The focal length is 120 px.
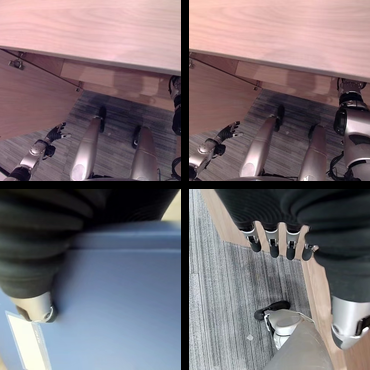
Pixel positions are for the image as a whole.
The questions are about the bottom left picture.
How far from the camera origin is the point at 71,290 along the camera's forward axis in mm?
72

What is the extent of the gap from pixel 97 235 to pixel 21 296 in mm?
50

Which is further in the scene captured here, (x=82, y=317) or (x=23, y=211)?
(x=82, y=317)

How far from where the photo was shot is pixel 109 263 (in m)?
0.057

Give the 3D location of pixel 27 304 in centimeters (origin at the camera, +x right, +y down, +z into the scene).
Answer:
(-3.6, 1.4, 6.7)

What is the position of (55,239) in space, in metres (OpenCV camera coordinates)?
(-0.015, -0.017, 0.052)

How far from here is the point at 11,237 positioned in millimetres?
44

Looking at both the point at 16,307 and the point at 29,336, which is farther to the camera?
the point at 29,336

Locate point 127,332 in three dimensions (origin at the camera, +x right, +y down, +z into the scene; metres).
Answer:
(0.021, 0.030, 0.066)

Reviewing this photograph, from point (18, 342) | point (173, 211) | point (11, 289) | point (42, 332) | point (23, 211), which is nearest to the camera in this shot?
point (23, 211)

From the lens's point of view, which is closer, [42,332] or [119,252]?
[119,252]

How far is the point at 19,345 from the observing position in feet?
0.446

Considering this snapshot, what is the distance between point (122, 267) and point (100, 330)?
0.044 m

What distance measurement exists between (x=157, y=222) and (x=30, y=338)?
0.138 metres

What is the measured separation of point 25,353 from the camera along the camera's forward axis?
0.452 ft

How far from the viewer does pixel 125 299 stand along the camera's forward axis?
6.1cm

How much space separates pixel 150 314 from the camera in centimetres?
5.8

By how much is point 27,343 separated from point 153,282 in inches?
5.51

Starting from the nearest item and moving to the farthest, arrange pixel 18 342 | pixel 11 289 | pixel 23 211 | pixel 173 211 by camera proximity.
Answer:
pixel 23 211, pixel 11 289, pixel 18 342, pixel 173 211

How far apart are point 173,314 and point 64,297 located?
6.0 cm

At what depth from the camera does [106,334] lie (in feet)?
0.242

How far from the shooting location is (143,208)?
3.16 inches

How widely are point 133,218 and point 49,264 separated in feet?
0.204
